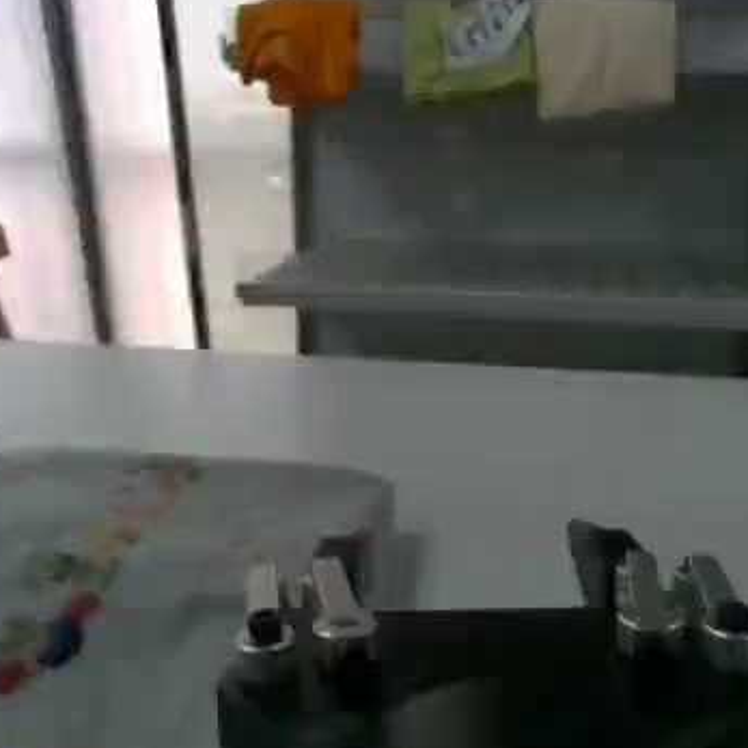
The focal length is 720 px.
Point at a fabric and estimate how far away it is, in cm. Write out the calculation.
Pixel: (602, 35)
Endpoints: (535, 56), (675, 56)
Size in the image = 675 - 535 = 140 px
Physical size ≈ 19.0 cm
Distance = focal length * physical size / size in the image = 720 * 19.0 / 140 = 97.7 cm
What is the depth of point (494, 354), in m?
1.511
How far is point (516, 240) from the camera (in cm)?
146.7
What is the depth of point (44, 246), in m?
1.962
